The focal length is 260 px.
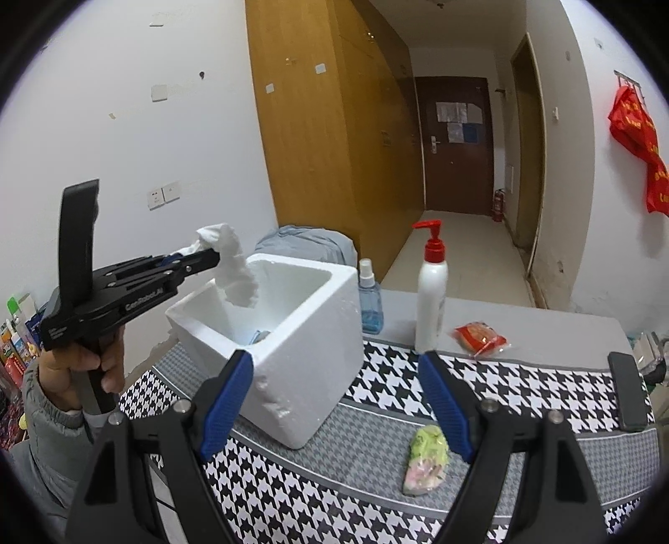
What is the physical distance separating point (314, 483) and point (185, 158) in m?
1.34

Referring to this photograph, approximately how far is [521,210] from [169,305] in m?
3.03

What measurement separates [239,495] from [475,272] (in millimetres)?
2207

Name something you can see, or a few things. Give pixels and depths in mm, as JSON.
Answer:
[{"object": "blue spray bottle", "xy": [370, 310], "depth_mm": 413}, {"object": "houndstooth-covered worktop", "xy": [523, 402], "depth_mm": 249}, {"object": "green-and-pink soft packet", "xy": [425, 460], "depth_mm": 200}, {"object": "white pump bottle", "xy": [431, 293], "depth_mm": 314}, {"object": "white foam box", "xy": [293, 335], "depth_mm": 212}, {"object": "red packet", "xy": [481, 337], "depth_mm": 343}]

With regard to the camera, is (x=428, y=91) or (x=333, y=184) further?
(x=428, y=91)

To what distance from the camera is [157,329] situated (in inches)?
39.61

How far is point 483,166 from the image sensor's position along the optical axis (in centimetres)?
285.1

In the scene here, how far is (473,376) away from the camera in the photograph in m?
0.31

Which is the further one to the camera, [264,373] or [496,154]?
[496,154]

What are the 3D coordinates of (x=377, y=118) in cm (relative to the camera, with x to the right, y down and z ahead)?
(30.8, -119.2, 154.2)

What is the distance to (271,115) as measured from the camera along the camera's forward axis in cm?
129.0

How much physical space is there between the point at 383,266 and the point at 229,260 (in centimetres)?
183.2

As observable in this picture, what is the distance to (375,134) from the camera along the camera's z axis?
1.54 meters

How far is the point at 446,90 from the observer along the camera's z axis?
2497 mm

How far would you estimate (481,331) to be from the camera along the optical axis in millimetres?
353

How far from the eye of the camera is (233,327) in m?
0.35

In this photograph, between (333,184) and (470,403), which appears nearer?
(470,403)

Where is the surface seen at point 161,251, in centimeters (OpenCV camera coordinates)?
(-80.7, -15.6, 99.0)
